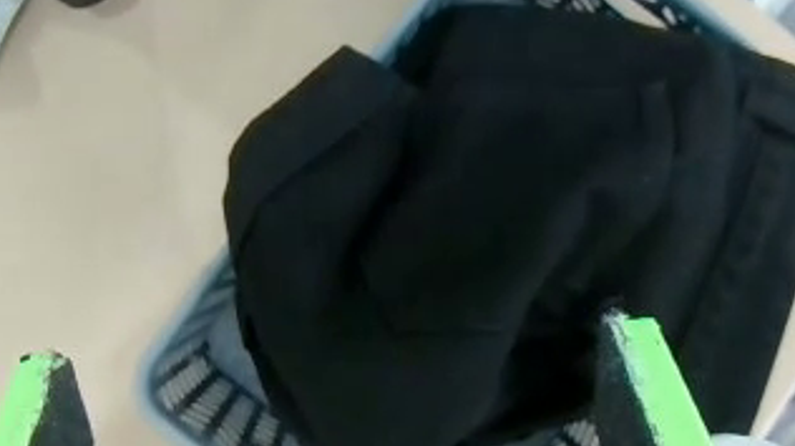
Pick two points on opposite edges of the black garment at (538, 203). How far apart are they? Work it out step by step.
Actual size ~ 19.2 cm
Endpoints: (519, 9), (560, 420)
Apparent size = sqrt((560 - 519)**2 + (420 - 9)**2) = 413 px
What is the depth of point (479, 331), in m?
0.331
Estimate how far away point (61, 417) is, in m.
0.125
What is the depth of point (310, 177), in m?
0.352
